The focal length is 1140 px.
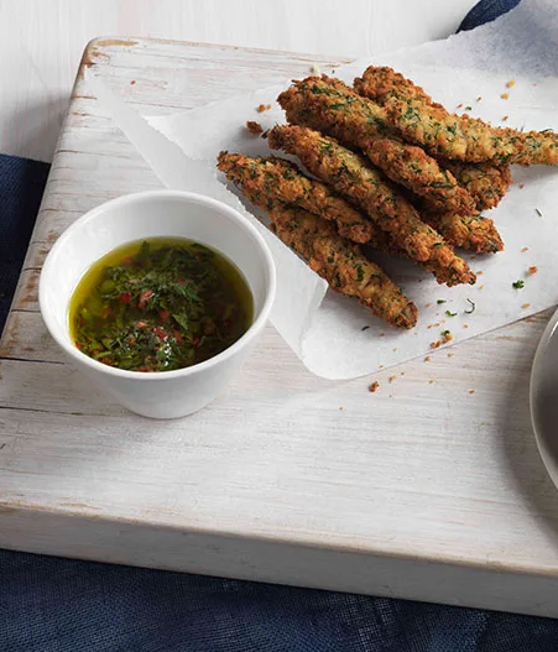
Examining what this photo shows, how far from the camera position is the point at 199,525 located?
1.81 metres

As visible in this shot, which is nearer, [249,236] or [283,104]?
[249,236]

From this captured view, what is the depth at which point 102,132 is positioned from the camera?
2.23 metres

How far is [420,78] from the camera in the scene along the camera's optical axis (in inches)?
92.7

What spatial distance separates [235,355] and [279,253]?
0.34m

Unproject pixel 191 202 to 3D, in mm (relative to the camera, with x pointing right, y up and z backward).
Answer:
(-146, 206, -1888)

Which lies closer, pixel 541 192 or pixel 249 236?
pixel 249 236

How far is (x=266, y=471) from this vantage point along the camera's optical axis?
186cm

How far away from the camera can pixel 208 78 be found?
2325 millimetres

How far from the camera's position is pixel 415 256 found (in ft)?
6.63

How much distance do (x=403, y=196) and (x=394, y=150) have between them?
0.10 metres

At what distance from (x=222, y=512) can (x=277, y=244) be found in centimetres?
50

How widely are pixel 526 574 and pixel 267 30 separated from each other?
1.57m

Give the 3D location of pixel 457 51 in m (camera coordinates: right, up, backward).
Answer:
(0.38, 0.58, -2.40)

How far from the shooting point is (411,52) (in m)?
2.38

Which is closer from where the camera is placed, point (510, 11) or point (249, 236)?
point (249, 236)

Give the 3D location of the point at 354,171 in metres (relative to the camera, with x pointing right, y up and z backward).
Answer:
(0.14, 0.28, -2.05)

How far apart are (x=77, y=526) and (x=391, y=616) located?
1.83 feet

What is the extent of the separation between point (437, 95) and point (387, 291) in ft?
1.71

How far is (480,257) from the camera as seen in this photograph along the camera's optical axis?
212 cm

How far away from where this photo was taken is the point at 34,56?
8.98 ft
